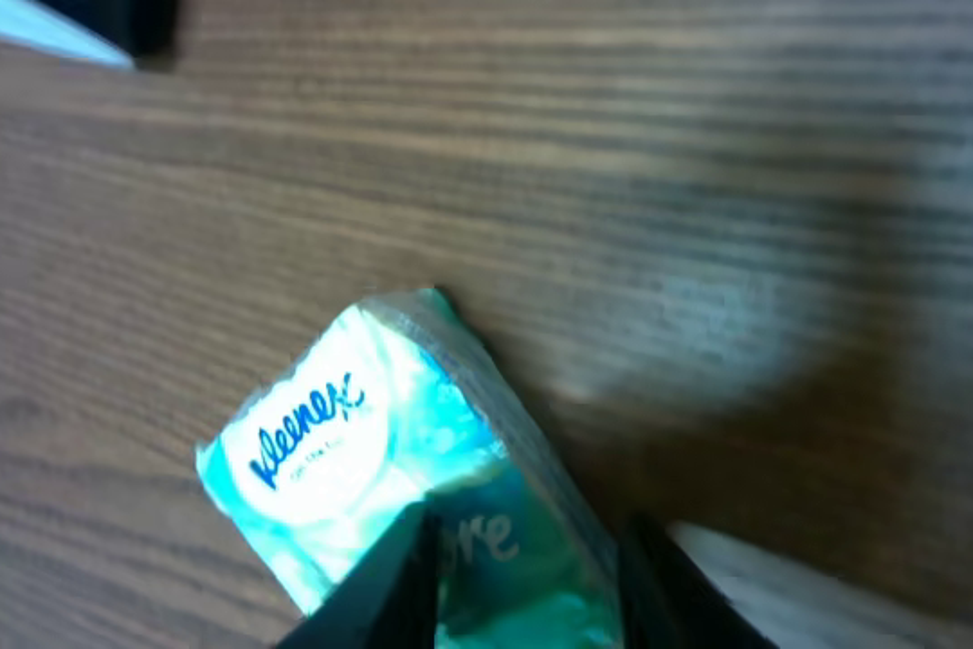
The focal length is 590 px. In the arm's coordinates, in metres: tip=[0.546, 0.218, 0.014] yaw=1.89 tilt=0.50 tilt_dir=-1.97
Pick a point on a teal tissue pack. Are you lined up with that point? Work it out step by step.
Teal tissue pack: pixel (391, 424)
Where the gripper would land: (543, 536)
Error right in the image ~ -0.022 m
Error up in the image ~ 0.018 m
Image right, in the arm's axes = (cos(yaw), sin(yaw)) = (cos(1.89), sin(1.89)) = (-0.314, 0.949)
Image up, in the arm's axes = (-sin(yaw), cos(yaw)) = (-0.949, -0.314)
Move = error right * image right + error up * image up = -0.022 * (-0.314, 0.949) + 0.018 * (-0.949, -0.314) = (-0.010, -0.027) m
Goal = tip + move = (0.546, 0.218) + (-0.010, -0.027) = (0.536, 0.191) m
Distance to move = sqrt((-0.010)**2 + (-0.027)**2) = 0.029 m
Lined up (within 0.02 m)? 0.029 >= 0.02, so no
